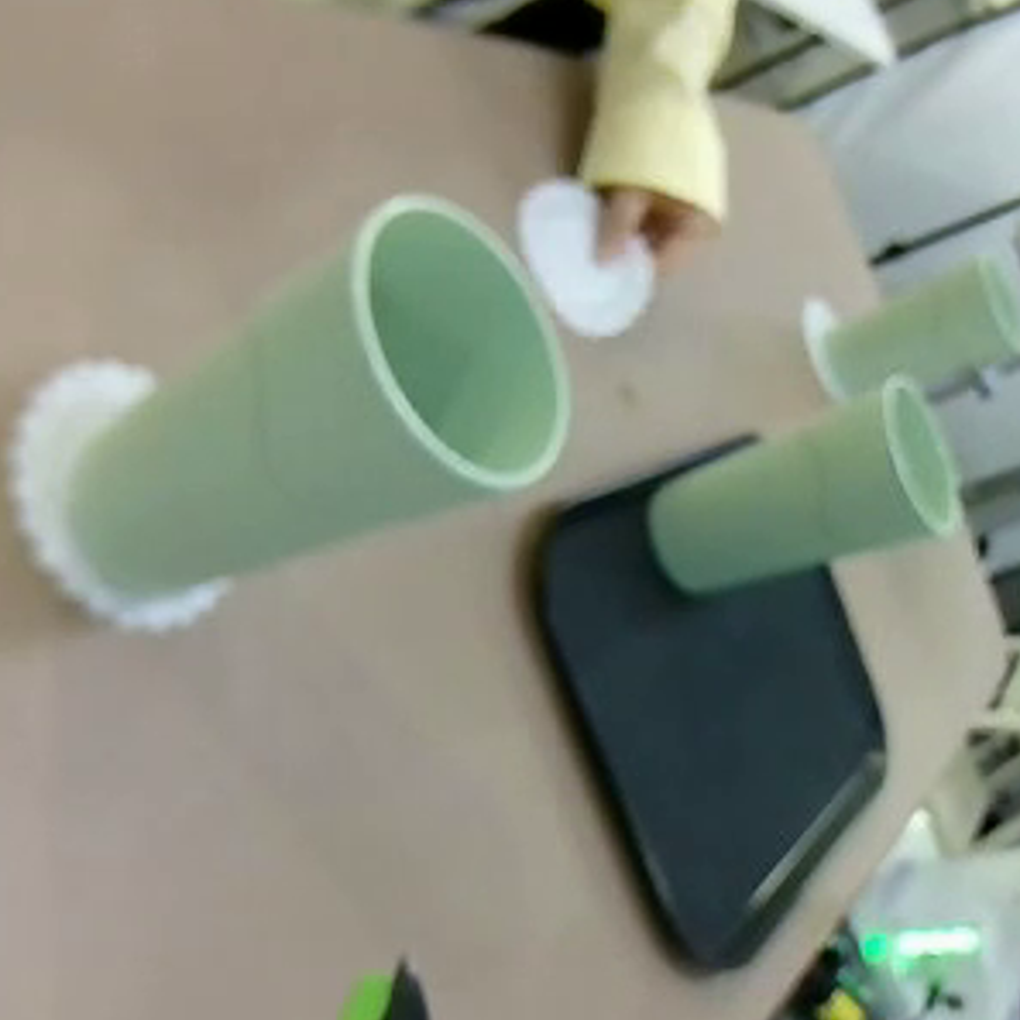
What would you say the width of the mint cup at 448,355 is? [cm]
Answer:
Approx. 7.4 centimetres.
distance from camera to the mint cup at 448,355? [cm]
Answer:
Approx. 38.8 centimetres.
